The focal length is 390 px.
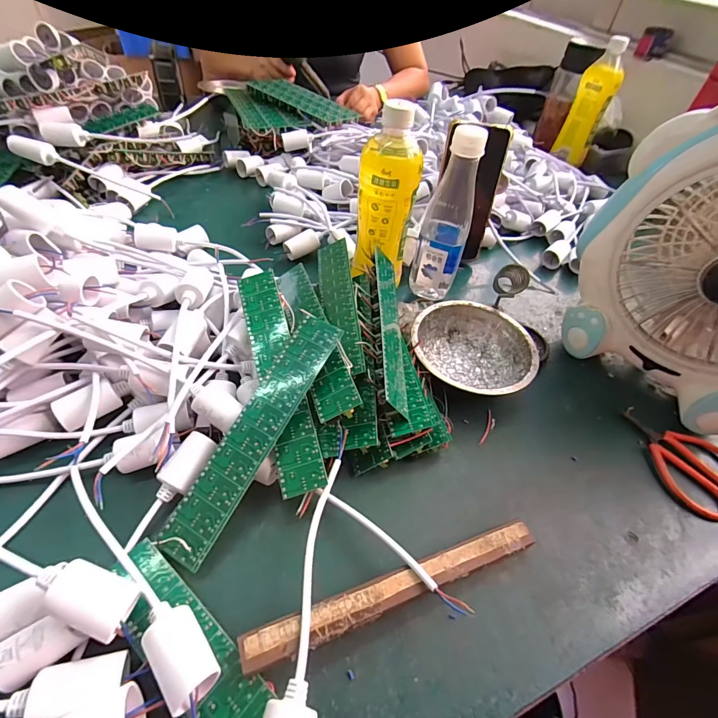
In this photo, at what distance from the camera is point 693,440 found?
38.0 centimetres

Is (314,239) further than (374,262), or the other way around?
(314,239)

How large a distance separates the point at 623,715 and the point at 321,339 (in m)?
1.113

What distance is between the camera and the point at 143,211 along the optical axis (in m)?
0.581

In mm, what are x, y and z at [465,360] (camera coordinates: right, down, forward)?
(117, 1, 426)

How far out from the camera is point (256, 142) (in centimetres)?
71.6

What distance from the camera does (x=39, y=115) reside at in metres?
0.532

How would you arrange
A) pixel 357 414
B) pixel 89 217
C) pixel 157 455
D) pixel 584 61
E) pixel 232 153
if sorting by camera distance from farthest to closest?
pixel 584 61
pixel 232 153
pixel 89 217
pixel 357 414
pixel 157 455

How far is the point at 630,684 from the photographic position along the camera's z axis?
85.2cm

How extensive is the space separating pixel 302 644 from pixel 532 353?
1.063 ft

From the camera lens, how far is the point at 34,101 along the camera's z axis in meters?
0.526

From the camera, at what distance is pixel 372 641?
0.256 meters

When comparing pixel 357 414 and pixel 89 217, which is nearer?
pixel 357 414

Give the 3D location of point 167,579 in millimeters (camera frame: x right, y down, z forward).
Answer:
(-127, 147, 256)

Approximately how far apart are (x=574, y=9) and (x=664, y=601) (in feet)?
4.400

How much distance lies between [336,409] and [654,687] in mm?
1065

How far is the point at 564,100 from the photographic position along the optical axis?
81.9 centimetres

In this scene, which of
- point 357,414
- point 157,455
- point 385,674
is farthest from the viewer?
point 357,414

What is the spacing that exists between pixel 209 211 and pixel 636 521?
2.197 ft

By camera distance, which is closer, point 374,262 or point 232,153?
point 374,262

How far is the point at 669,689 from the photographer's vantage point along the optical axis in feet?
2.636

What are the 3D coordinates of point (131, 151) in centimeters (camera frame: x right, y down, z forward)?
(-35.0, -31.8, 59.1)

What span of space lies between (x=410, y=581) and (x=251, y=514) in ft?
0.429
